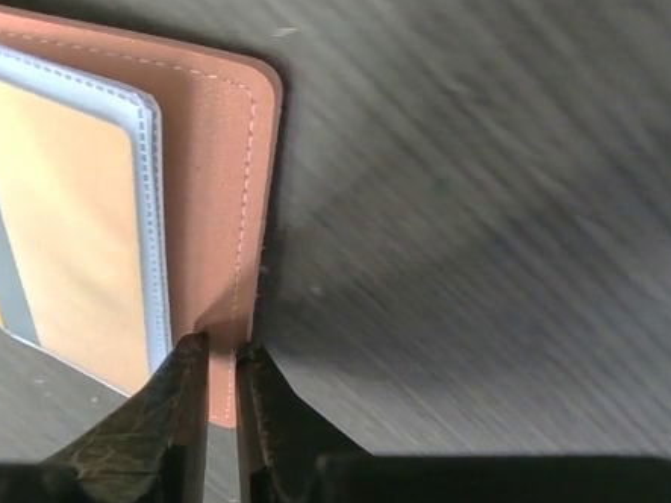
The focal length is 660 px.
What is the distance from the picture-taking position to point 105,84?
0.103 metres

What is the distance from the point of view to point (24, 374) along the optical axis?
20.9 centimetres

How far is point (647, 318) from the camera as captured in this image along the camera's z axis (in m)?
0.111

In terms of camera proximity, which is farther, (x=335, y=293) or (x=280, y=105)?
(x=335, y=293)

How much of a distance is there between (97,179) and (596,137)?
8.1 cm

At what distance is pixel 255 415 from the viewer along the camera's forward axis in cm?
9.6

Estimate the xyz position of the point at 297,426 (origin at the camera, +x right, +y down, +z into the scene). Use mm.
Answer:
(-5, 25, 92)

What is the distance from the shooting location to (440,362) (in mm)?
133

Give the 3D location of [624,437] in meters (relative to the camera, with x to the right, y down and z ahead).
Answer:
(0.053, 0.035, 0.130)

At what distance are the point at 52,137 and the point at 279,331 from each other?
0.063 m

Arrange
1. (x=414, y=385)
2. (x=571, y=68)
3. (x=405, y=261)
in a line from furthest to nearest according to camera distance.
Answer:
(x=414, y=385) > (x=405, y=261) > (x=571, y=68)

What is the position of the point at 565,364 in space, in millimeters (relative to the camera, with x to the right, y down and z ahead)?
(40, 20, 123)

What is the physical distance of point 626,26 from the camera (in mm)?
84

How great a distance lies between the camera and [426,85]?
97 mm

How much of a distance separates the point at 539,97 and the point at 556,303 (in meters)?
0.037

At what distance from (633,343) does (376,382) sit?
2.02 inches

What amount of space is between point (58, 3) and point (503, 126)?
2.99 inches

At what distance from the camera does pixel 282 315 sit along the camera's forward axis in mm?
141

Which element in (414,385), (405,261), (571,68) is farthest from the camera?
(414,385)

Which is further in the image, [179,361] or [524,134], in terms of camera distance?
[179,361]

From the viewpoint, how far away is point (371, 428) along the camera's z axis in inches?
6.14

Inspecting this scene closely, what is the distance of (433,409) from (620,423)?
35 millimetres
